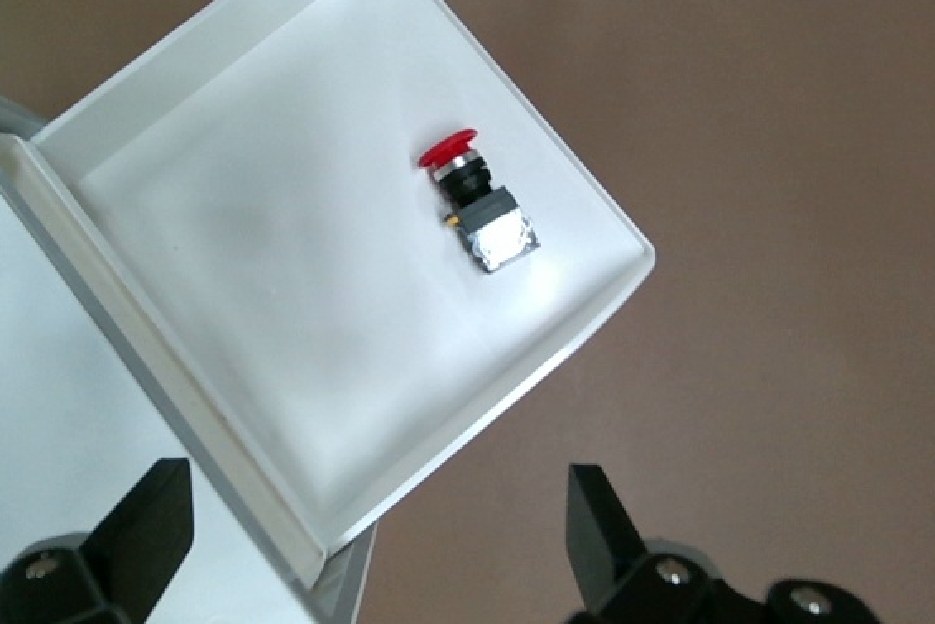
how much to move the arm left or right and up or down so it lines up with the red cap at column 454, row 144
1.1in right; 3.7in up
Is the red cap at column 454, row 144 still farther away than 20in along the line the tool tip is pointing? (yes/no)
no
